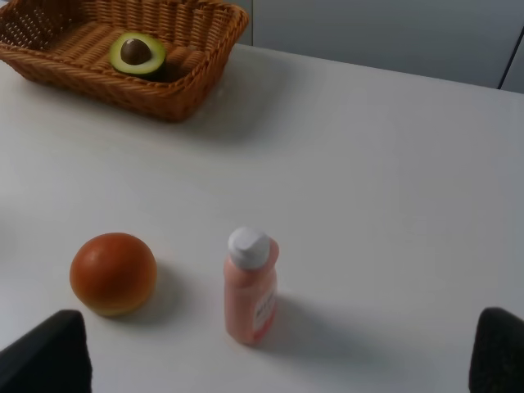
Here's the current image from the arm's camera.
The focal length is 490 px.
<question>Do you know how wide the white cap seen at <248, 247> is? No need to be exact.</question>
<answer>3 centimetres</answer>
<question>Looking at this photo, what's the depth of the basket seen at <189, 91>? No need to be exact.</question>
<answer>52 centimetres</answer>
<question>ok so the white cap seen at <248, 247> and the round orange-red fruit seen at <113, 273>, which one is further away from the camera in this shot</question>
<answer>the round orange-red fruit</answer>
